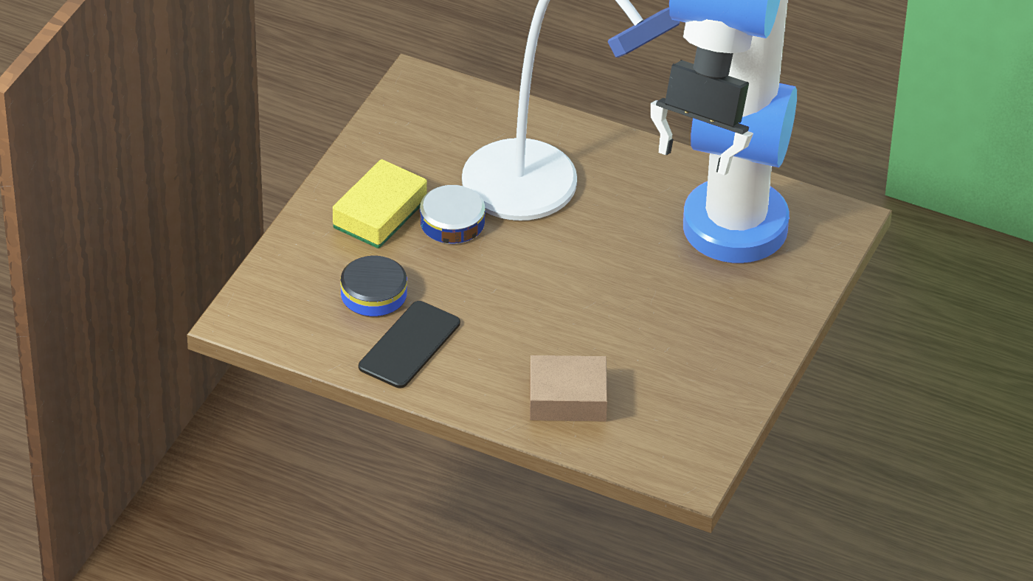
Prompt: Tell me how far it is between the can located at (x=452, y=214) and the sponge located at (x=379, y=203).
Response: Approximately 0.3 ft

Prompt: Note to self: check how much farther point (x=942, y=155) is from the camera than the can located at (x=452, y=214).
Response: Approximately 3.0 ft

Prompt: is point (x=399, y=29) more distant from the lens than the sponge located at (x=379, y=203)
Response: Yes

